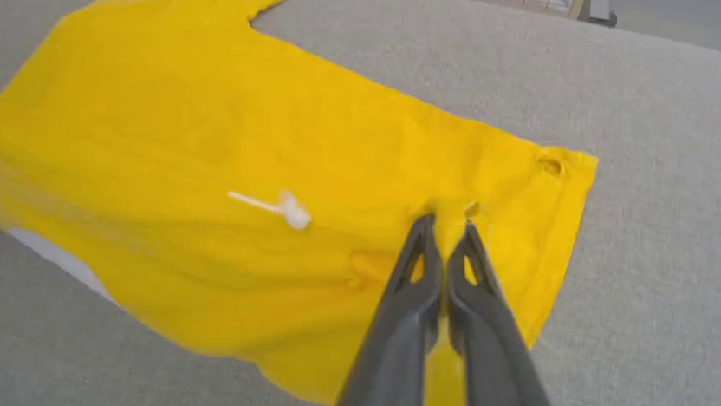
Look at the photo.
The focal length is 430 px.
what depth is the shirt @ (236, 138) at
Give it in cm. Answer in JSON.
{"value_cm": 31.0}
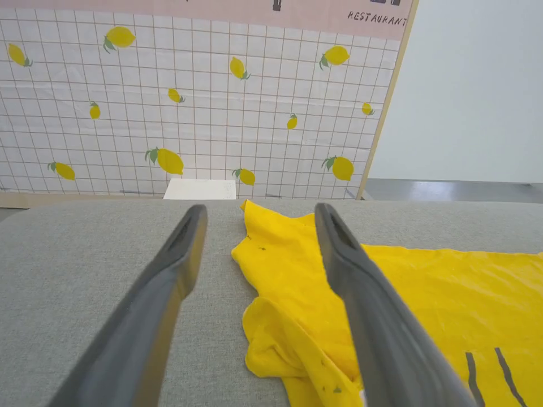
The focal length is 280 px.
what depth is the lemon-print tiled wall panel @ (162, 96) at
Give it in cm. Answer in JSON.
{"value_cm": 76.3}
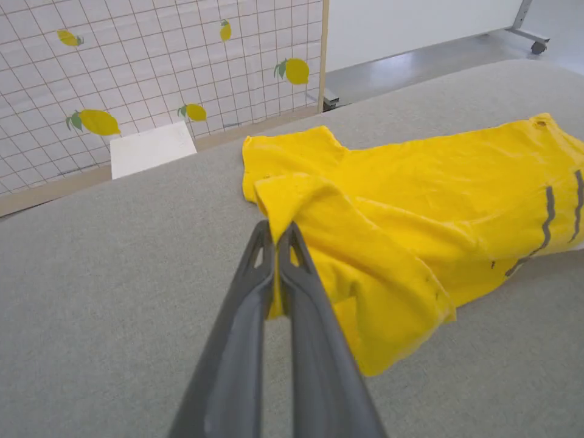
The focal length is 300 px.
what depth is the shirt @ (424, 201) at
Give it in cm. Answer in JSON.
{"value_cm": 34.1}
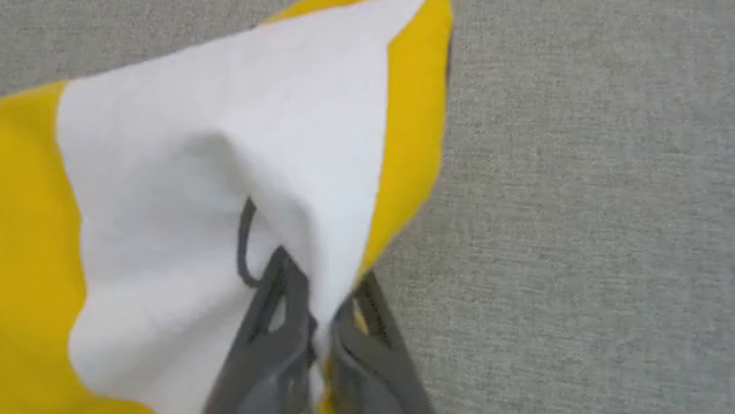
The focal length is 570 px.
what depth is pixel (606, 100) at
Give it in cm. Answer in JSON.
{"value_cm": 18.5}
